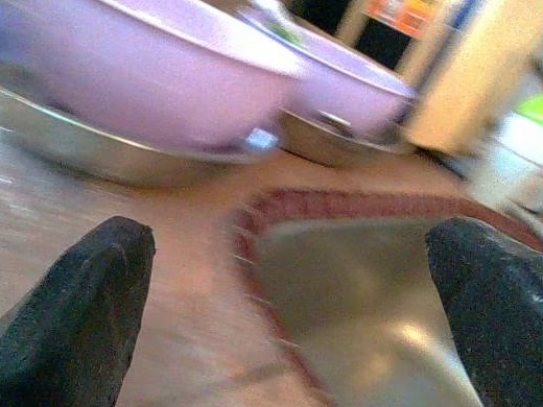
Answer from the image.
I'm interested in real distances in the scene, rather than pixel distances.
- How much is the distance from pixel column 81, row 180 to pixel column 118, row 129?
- Approximately 1.0 inches.
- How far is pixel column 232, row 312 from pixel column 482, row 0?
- Roughly 12.6 inches in a straight line.
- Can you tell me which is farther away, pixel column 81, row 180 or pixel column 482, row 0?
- Probably pixel column 482, row 0.
